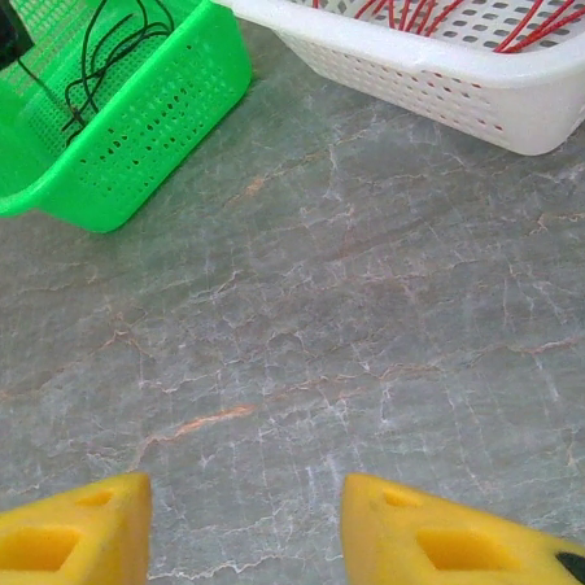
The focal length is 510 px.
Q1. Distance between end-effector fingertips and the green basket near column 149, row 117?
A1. 32.8 centimeters

